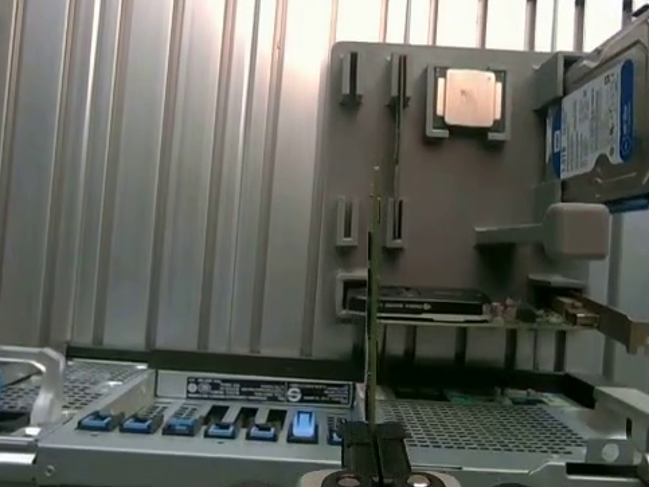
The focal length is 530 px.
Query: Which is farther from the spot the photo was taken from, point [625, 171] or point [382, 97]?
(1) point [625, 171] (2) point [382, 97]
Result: (2) point [382, 97]
